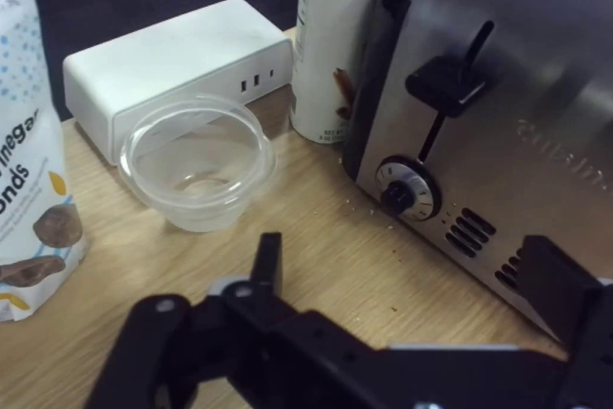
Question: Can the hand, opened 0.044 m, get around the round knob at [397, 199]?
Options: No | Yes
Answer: Yes

